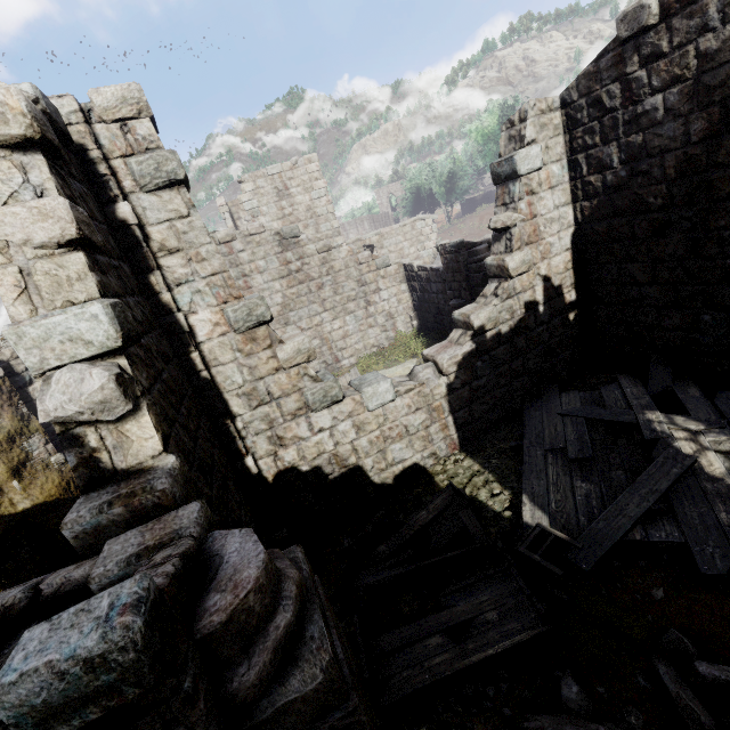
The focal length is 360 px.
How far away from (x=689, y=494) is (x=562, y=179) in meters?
6.58

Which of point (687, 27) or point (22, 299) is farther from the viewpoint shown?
point (687, 27)

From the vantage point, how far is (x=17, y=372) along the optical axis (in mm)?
10422

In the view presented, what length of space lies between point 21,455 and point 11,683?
39.0 feet

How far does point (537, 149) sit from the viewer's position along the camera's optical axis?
7.58 meters

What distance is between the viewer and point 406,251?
22.3 metres

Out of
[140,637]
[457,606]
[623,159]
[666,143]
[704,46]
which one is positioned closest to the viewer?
[140,637]

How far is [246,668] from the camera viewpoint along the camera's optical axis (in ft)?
5.67

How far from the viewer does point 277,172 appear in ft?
61.4

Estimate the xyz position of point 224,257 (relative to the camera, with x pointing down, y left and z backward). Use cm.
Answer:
(-422, 551, -1429)

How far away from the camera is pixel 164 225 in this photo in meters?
5.60

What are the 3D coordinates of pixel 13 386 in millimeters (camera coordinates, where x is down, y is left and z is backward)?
(579, 9656, -10016)

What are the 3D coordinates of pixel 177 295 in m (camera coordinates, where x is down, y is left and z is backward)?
(-1.10, 3.00, -5.83)

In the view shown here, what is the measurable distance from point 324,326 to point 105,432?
523 inches

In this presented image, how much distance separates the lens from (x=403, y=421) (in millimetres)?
7691

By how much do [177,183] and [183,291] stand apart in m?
1.61

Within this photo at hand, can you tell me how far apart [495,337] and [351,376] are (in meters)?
5.66

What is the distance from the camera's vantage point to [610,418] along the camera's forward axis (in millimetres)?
7059

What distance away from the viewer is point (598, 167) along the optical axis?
7.45 m

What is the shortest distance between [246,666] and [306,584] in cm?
56

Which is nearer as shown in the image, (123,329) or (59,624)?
(59,624)

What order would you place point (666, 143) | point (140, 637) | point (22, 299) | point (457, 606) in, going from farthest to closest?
1. point (666, 143)
2. point (457, 606)
3. point (22, 299)
4. point (140, 637)

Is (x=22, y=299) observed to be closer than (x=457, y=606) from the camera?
Yes
